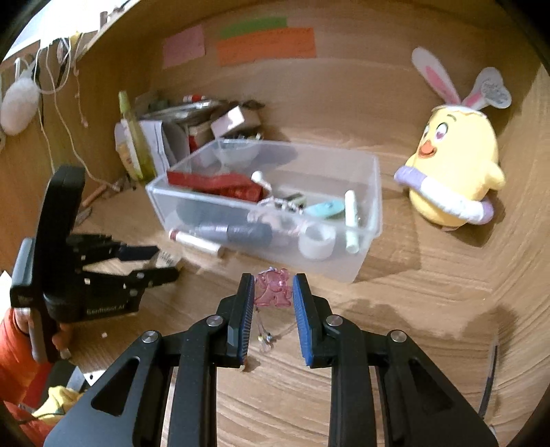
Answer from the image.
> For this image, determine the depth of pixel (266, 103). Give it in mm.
Approx. 371 millimeters
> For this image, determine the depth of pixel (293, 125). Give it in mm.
Approx. 382 millimeters
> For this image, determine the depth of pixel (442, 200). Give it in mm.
Approx. 178 millimeters
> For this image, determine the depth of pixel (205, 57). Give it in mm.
Approx. 339 millimeters
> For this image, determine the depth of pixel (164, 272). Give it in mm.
Approx. 191 millimeters
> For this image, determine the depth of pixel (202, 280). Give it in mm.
Approx. 216 millimeters
